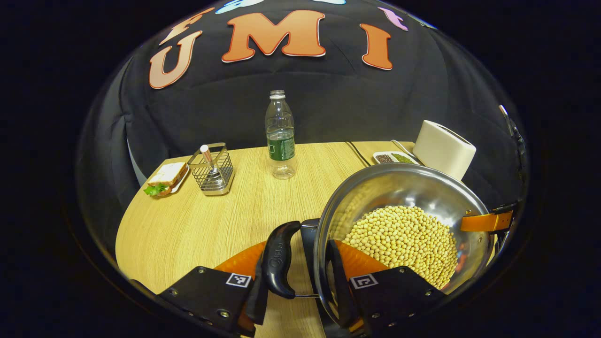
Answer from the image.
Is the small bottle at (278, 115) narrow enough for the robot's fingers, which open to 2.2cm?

no

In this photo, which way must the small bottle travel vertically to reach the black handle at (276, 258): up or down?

down

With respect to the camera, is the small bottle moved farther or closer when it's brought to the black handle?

closer

